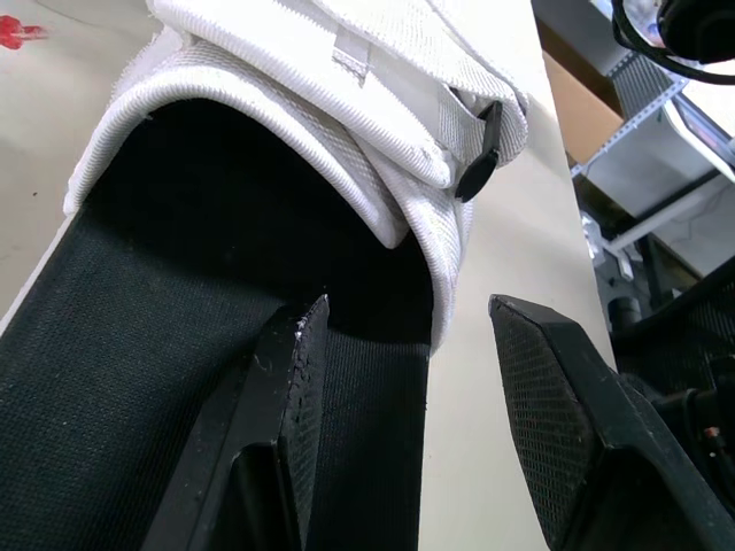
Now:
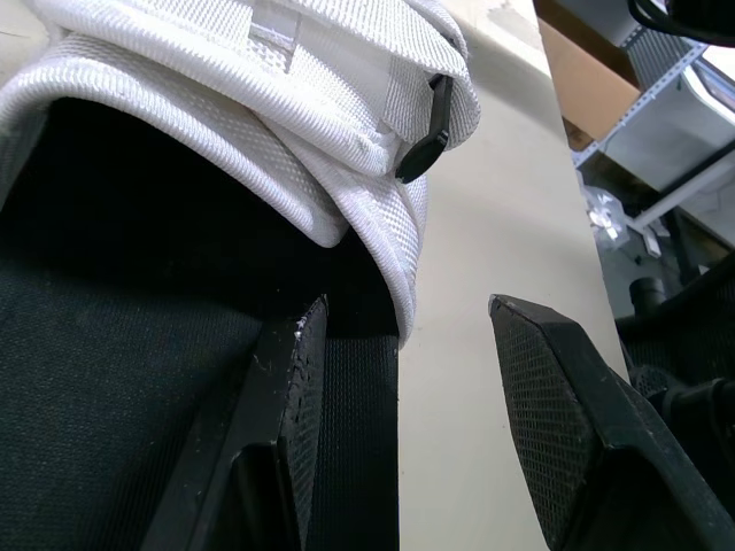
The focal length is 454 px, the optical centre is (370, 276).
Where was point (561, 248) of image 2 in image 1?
[560, 257]
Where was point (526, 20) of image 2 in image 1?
[529, 41]
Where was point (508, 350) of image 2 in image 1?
on the gripper
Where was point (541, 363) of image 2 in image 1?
on the gripper
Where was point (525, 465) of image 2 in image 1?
on the gripper
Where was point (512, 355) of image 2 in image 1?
on the gripper
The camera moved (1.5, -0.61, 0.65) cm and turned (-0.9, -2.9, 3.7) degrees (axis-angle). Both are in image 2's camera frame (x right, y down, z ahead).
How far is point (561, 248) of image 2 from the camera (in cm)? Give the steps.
Match in image 1: (560, 257)
Lens distortion: small
With the camera's turn undone = (560, 257) rotated by (0.9, 2.9, -3.7) degrees = (586, 236)
Shift in x = 586 - 561 = 25 px
Pixels from centre = 586 - 370 = 216 px
Depth = (focal length * move right - pixels from centre * move ahead) / shift = (454 * 1.5 - 216 * 0.65) / 25 = (681 - 140.4) / 25 = 540.6 / 25 = 21.6 cm
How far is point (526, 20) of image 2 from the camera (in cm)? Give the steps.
Match in image 1: (529, 41)
Lens distortion: small
With the camera's turn undone = (529, 41) rotated by (0.9, 2.9, -3.7) degrees = (540, 17)
Shift in x = 540 - 526 = 14 px
Pixels from centre = 540 - 370 = 170 px
Depth = (focal length * move right - pixels from centre * move ahead) / shift = (454 * 1.5 - 170 * 0.65) / 14 = (681 - 110.5) / 14 = 570.5 / 14 = 40.8 cm
